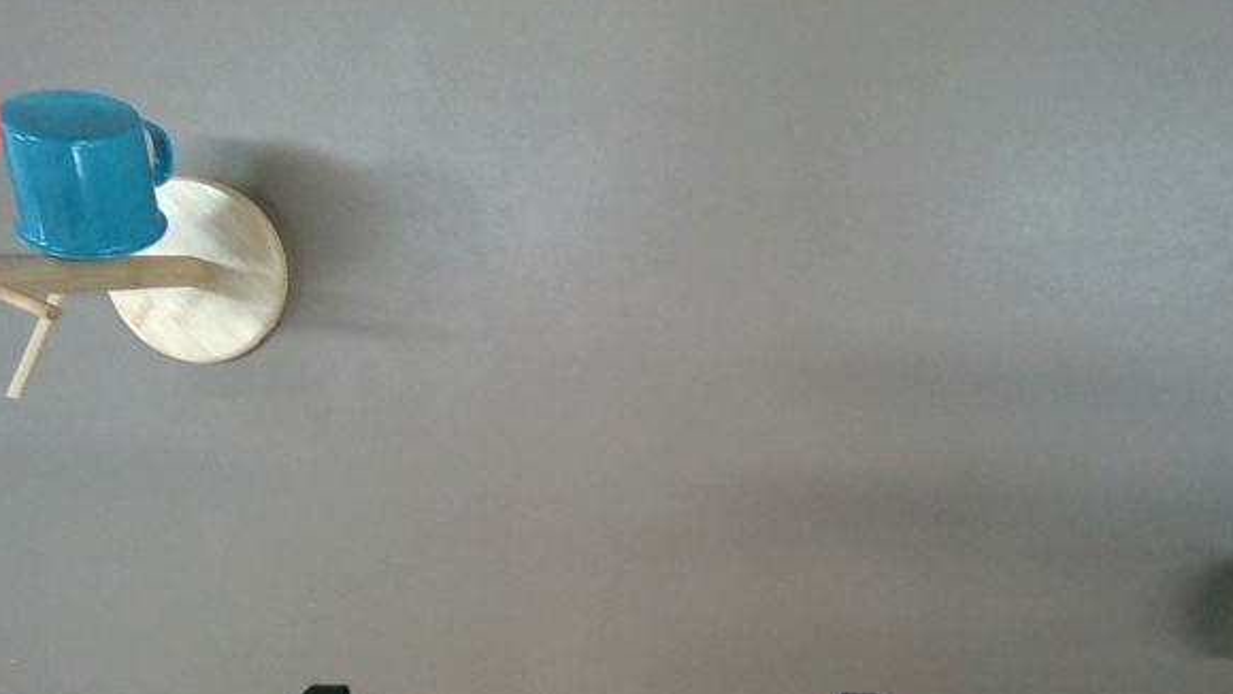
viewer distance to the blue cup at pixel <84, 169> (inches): 16.8
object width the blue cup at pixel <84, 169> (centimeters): 8.8
